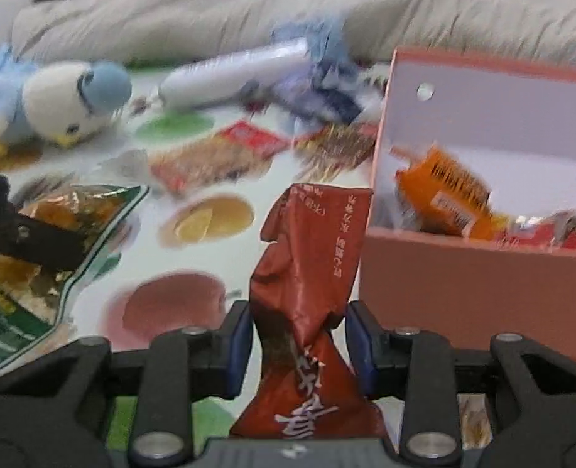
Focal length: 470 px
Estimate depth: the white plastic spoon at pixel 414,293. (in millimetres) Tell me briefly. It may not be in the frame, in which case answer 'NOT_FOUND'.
NOT_FOUND
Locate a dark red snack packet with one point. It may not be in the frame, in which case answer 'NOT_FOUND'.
308,251
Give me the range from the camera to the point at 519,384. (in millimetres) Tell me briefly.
Estimated at 70mm.
